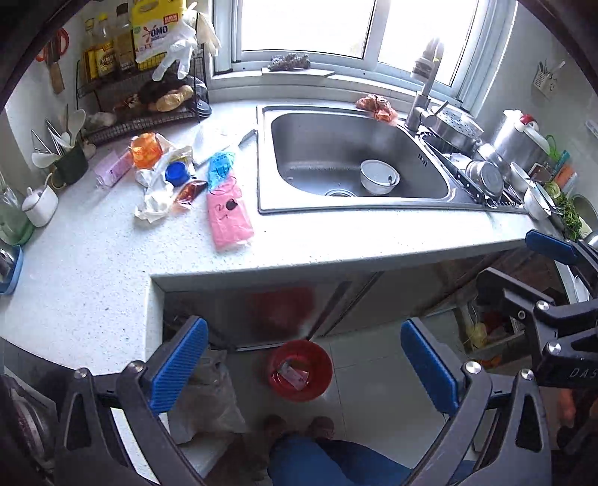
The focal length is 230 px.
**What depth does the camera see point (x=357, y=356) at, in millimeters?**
937 millimeters

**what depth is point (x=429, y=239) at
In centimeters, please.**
32.5 centimeters

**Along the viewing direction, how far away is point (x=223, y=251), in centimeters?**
27.7 centimeters

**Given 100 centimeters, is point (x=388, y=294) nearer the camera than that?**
yep

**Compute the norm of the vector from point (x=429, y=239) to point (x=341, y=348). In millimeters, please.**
773 millimeters

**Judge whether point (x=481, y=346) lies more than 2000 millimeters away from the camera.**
nope

